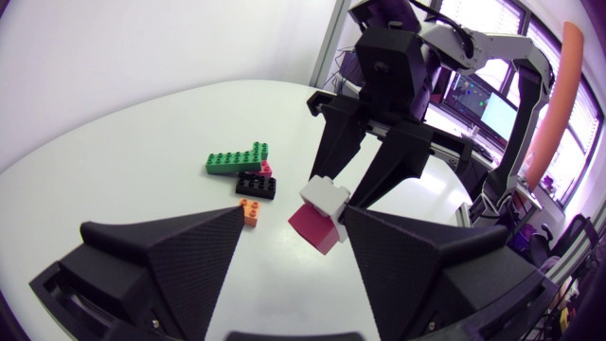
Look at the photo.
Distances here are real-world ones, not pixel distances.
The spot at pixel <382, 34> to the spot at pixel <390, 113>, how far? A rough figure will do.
~62 mm
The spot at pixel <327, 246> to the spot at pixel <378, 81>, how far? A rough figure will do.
~134 mm
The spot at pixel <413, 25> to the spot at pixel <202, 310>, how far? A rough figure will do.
~270 mm
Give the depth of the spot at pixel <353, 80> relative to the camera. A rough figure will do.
~1335 mm
